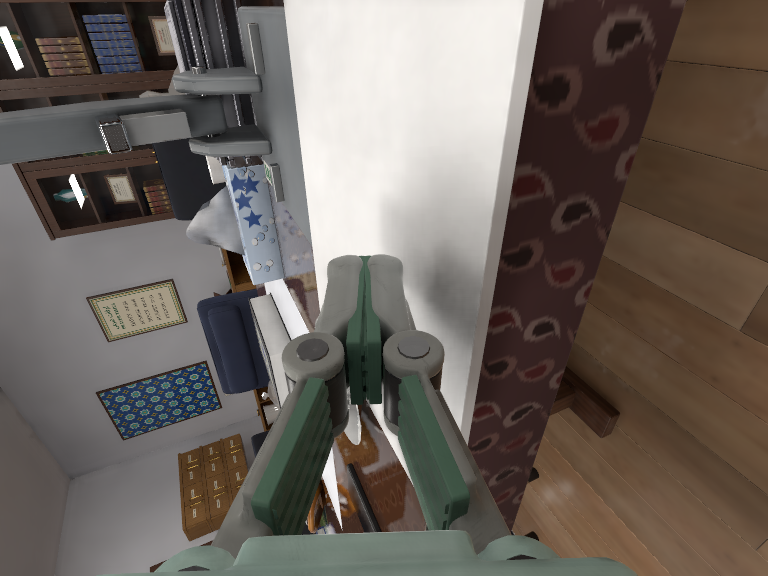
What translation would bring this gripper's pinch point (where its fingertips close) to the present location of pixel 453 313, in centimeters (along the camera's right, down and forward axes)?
(2.8, 0.2, -0.1)

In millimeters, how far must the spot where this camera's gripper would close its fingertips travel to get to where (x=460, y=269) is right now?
33

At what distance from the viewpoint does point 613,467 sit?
1.16m

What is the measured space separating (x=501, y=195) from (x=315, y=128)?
0.15 meters

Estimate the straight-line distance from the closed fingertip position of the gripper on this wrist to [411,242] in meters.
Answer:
0.03

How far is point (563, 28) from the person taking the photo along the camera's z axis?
142mm

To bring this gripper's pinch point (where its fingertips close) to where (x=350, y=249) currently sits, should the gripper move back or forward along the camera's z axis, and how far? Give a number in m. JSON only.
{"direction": "forward", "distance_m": 0.084}

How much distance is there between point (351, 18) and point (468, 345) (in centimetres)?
12.3

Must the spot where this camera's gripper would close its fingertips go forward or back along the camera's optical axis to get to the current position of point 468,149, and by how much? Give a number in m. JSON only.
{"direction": "back", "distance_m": 0.029}

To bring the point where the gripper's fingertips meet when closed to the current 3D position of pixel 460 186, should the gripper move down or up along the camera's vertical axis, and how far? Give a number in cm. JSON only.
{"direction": "up", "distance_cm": 3.4}

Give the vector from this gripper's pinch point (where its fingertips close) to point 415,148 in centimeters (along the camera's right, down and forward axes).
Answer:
(1.6, -5.0, -0.5)

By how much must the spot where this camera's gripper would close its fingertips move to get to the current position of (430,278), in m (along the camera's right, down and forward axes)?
(0.022, -0.010, 0.008)

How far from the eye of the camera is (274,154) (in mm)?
379

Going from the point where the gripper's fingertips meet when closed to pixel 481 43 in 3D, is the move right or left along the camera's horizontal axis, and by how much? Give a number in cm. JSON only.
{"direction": "right", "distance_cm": 2.8}

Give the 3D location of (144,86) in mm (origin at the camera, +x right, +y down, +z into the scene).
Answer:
(-1696, -1427, 2958)

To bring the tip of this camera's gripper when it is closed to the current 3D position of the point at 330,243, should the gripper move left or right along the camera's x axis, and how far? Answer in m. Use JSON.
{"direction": "left", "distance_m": 0.027}

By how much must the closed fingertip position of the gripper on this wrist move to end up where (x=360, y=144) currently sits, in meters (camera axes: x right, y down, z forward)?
(-0.004, -0.066, 0.036)

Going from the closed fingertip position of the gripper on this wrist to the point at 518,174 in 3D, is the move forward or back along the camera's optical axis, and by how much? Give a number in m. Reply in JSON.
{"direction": "forward", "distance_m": 0.031}

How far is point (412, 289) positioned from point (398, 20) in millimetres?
88

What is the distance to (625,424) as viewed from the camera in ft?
3.57
